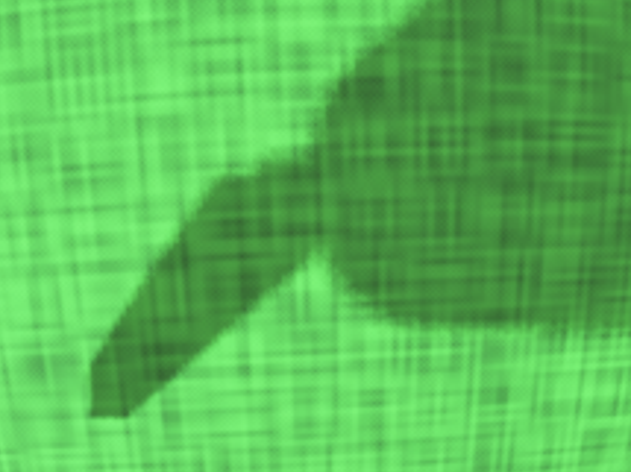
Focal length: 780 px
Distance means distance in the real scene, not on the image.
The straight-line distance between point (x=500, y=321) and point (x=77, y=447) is 69 mm.
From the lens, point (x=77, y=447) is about 115 mm away.
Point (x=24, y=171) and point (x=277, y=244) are 38 mm apart.
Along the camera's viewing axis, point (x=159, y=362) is 113 mm out.
